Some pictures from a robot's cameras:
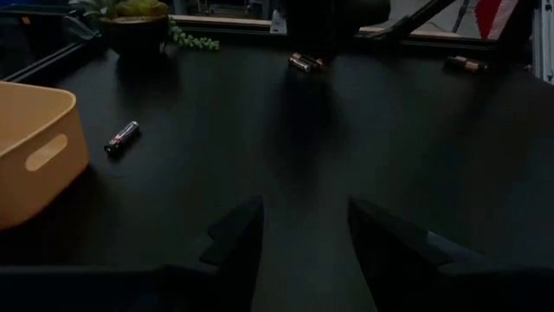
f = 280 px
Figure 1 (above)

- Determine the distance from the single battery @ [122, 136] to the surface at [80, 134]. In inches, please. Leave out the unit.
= 1.9
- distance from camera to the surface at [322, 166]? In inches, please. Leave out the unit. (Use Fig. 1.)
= 10.2
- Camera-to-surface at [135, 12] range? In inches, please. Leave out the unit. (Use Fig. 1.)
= 15.4
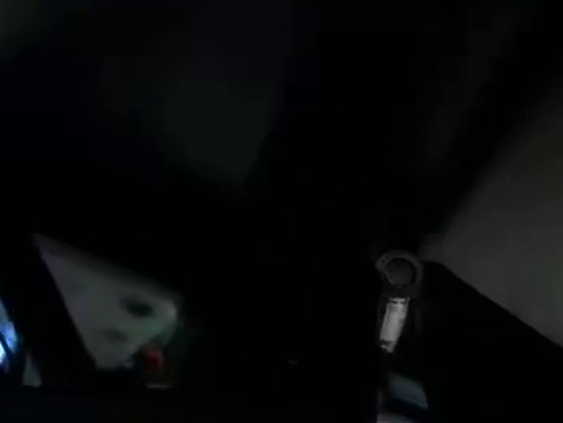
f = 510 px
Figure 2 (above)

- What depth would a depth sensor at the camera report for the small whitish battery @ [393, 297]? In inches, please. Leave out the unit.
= 4.0
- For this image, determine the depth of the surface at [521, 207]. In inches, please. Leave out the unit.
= 3.6
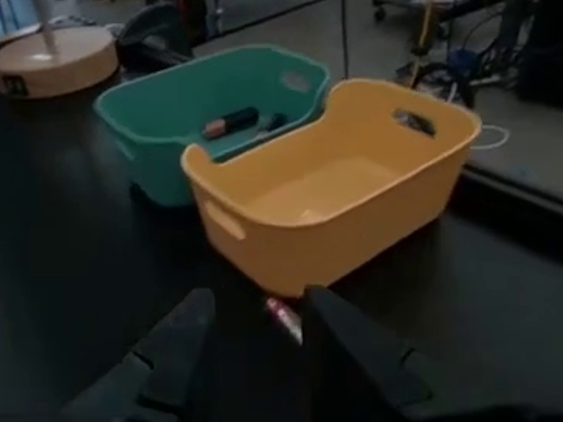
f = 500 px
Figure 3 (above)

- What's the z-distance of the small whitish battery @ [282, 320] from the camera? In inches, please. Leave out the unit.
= 10.0
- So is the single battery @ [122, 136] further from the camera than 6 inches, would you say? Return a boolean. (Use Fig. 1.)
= true
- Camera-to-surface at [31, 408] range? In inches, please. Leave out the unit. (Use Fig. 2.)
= 1.4
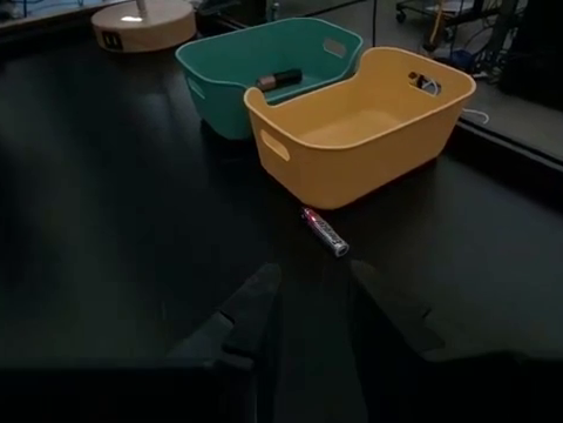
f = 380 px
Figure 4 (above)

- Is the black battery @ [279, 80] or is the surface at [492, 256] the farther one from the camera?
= black battery @ [279, 80]
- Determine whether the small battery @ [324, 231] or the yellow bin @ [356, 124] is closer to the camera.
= small battery
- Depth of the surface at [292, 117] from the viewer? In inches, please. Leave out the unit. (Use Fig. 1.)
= 12.8
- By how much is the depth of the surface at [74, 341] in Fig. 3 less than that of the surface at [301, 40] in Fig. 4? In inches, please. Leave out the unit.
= 6.0
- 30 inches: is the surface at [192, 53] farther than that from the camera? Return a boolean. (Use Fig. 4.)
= false
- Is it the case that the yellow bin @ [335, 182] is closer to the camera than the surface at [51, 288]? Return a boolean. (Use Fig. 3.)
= false
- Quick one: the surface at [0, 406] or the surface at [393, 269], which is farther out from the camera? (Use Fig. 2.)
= surface at [393, 269]
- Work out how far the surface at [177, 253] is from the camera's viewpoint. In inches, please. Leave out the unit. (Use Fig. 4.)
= 9.6
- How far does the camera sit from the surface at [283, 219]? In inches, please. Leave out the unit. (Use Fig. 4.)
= 10.4
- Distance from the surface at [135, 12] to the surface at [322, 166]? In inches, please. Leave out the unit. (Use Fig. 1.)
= 13.7
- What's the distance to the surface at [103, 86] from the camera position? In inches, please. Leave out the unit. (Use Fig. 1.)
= 14.3
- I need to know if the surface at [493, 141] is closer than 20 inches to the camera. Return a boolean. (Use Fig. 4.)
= true
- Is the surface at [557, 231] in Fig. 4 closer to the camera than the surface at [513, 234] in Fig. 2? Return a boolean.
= false
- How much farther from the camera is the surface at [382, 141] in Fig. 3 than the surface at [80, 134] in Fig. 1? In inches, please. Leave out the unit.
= 5.3
